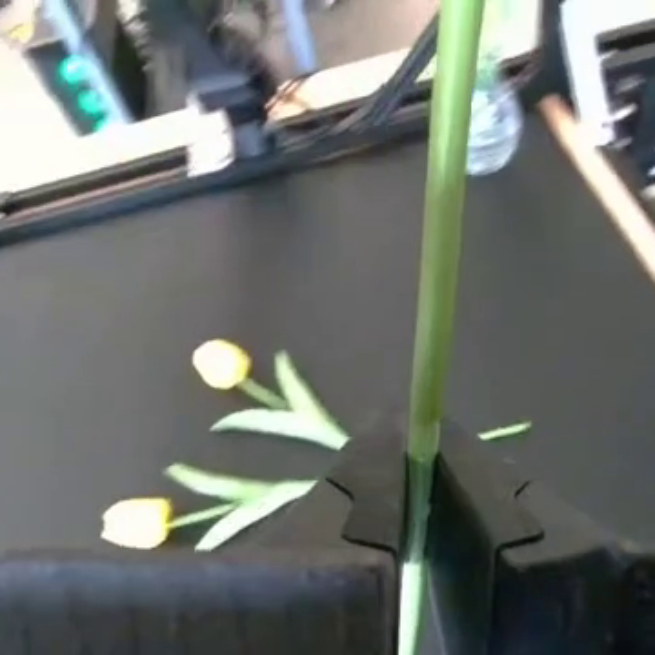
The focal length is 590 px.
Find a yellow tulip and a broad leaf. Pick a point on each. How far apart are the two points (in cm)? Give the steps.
Yellow tulip: at (139, 519), depth ≈ 43.8 cm
Broad leaf: at (279, 492), depth ≈ 45.4 cm
Difference across the image ≈ 10.4 cm
Depth difference = 45.4 - 43.8 = 1.6 cm
Straight-line distance = sqrt(difference across the image^2 + depth difference^2) = sqrt(10.4^2 + 1.6^2) = 10.5 cm
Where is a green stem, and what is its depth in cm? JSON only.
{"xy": [248, 384], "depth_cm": 52.1}
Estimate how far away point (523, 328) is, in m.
0.509
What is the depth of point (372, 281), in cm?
57.1
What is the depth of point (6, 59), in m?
3.066
